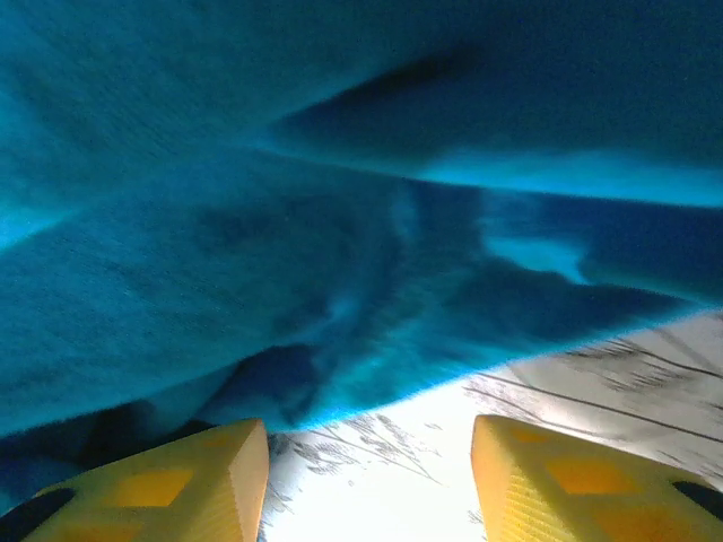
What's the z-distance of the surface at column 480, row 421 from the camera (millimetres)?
88

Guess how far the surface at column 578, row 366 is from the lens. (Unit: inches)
3.7

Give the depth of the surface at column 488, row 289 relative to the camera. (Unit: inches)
3.7

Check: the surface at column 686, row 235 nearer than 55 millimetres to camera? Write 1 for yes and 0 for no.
0

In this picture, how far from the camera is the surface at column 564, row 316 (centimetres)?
8.9

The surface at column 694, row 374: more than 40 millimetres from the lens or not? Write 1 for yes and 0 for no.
1

